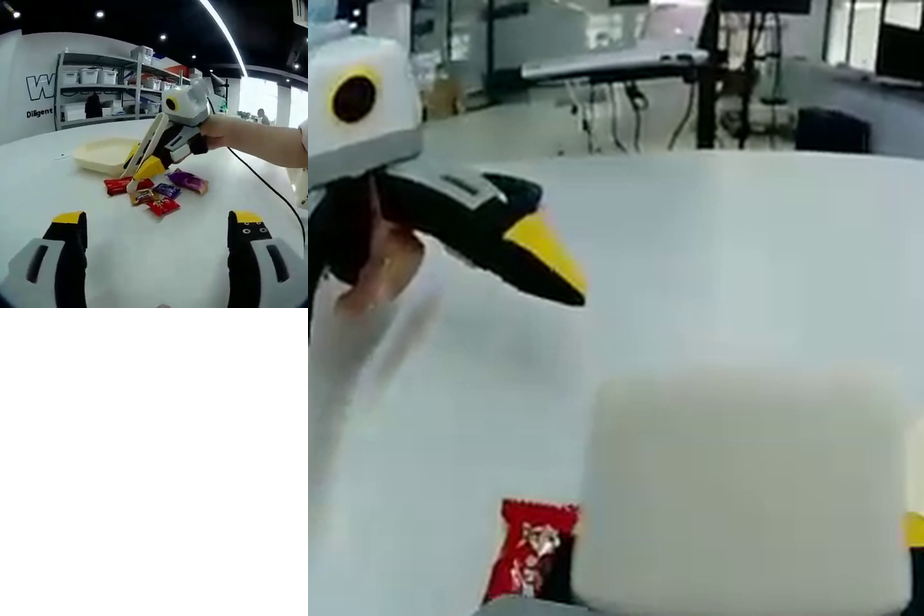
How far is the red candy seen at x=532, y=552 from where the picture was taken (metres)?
0.133 m
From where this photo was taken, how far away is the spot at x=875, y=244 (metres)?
0.324 m
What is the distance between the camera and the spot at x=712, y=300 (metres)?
0.271 m
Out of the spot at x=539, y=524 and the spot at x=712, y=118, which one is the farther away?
The spot at x=712, y=118
